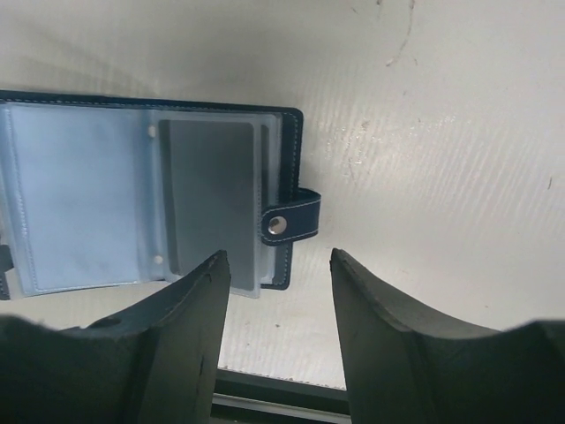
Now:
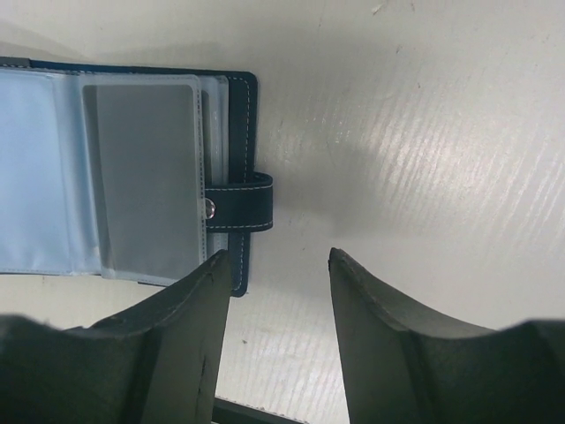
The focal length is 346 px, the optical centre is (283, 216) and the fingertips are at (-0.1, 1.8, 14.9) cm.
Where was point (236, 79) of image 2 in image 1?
[286, 114]
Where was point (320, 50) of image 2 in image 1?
[348, 92]
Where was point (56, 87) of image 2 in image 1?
[132, 121]
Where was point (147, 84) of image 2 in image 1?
[215, 121]
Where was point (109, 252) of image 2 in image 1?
[175, 261]
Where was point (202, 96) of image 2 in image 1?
[262, 130]
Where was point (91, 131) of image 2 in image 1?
[163, 158]
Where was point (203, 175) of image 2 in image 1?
[260, 195]
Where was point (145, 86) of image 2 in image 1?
[214, 122]
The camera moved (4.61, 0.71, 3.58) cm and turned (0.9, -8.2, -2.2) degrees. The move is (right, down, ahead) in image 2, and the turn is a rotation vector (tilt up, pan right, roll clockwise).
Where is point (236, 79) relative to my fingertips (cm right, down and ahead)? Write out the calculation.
Match in image 1: (286, 114)
Lens distortion: small
Corrected for the turn = (286, 114) rotated by (-0.9, 8.2, 2.2) degrees = (340, 120)
Disparity in x = 340 − 236 = 104 px
Pixels from centre = 340 − 283 = 57 px
Depth = (focal length × move right − pixels from centre × move ahead) ÷ disparity = (346 × 4.61 − 57 × 3.58) ÷ 104 = (1595.06 − 204.06) ÷ 104 = 1391 ÷ 104 = 13.4 cm
Right of the camera = (x − centre x) × depth ÷ focal length = (236 − 283) × 13.4 ÷ 346 = -1.8 cm
Down from the camera = (y − centre y) × depth ÷ focal length = (79 − 216) × 13.4 ÷ 346 = -5.3 cm
Offset = (right, down, depth) − fingertips = (-1.8, -5.3, 13.4) − (-0.1, 1.8, 14.9) = (-1.7, -7.1, -1.5) cm
Is that point where the fingertips would close? no
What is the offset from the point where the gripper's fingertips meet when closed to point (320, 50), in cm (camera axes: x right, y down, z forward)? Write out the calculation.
Match in image 1: (348, 92)
Lens distortion: small
Corrected for the turn = (348, 92) rotated by (-0.9, 8.2, 2.2) degrees = (405, 97)
Disparity in x = 405 − 320 = 85 px
Pixels from centre = 405 − 283 = 122 px
Depth = (focal length × move right − pixels from centre × move ahead) ÷ disparity = (346 × 4.61 − 122 × 3.58) ÷ 85 = (1595.06 − 436.76) ÷ 85 = 1158.3 ÷ 85 = 13.6 cm
Right of the camera = (x − centre x) × depth ÷ focal length = (320 − 283) × 13.6 ÷ 346 = 1.5 cm
Down from the camera = (y − centre y) × depth ÷ focal length = (50 − 216) × 13.6 ÷ 346 = -6.5 cm
Offset = (right, down, depth) − fingertips = (1.5, -6.5, 13.6) − (-0.1, 1.8, 14.9) = (1.6, -8.3, -1.3) cm
Is that point where the fingertips would close? no
